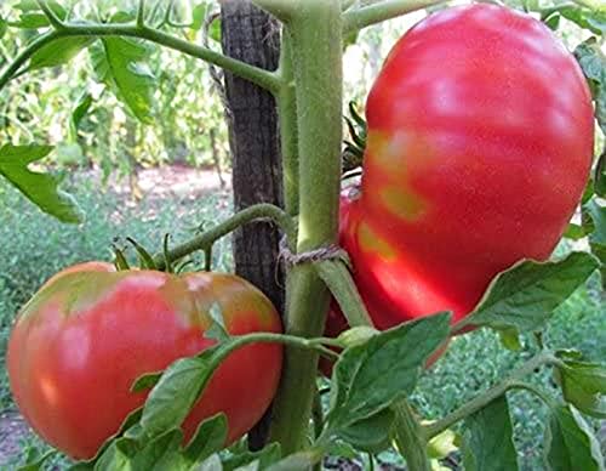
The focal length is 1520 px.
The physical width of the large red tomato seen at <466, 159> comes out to 8.4cm.
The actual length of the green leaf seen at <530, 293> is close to 5.4cm.
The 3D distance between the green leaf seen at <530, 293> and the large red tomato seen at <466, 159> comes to 5.4cm.
